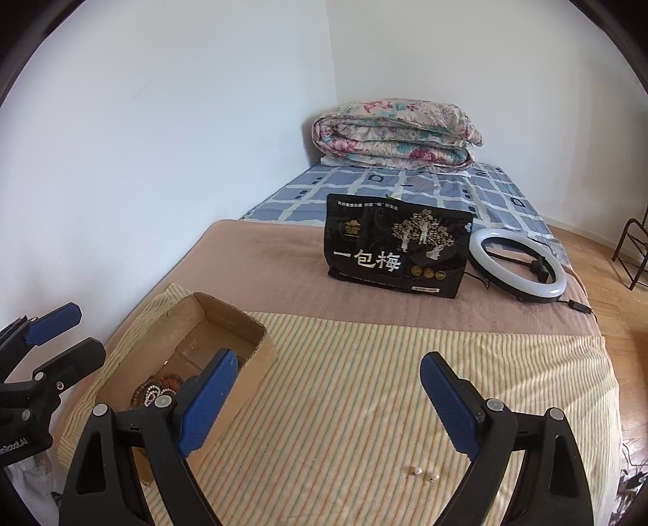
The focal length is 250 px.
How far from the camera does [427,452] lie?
0.211 metres

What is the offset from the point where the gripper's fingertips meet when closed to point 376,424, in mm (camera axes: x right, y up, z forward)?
(56, -128, 119)

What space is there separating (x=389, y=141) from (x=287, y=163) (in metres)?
0.443

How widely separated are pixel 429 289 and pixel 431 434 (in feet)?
0.755

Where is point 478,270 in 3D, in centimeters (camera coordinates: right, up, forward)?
(29.1, 2.0, 41.7)

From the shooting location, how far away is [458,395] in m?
0.073

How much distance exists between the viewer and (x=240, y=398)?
0.871 ft

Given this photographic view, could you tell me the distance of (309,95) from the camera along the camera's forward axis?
0.947 metres

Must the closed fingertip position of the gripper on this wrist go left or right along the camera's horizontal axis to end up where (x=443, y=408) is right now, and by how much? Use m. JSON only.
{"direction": "right", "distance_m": 0.045}

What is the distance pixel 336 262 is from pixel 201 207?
0.427 meters

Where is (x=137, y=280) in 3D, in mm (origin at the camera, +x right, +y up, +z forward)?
(-429, 2, 447)

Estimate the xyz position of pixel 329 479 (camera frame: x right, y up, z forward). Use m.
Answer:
(0.003, -0.210, 0.203)

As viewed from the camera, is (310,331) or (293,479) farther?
(310,331)

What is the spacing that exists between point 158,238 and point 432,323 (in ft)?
1.959

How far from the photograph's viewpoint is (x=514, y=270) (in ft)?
1.351

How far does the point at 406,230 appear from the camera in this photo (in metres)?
0.363

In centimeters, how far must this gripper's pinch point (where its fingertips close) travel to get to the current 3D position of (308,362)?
20.8

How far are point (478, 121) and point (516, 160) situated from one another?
0.333 meters

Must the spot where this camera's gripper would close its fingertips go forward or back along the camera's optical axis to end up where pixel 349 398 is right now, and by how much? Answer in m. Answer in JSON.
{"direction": "forward", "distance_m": 0.149}

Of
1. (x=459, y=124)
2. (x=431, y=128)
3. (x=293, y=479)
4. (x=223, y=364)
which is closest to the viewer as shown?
(x=223, y=364)

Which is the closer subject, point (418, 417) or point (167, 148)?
point (418, 417)

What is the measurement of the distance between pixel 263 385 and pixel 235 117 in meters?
0.733

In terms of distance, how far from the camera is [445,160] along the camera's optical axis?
88.6cm

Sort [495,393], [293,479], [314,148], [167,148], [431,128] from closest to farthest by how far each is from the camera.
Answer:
[293,479] < [495,393] < [167,148] < [431,128] < [314,148]

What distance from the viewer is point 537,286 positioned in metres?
0.326

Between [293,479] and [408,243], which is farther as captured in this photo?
[408,243]

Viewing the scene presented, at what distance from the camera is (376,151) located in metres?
0.956
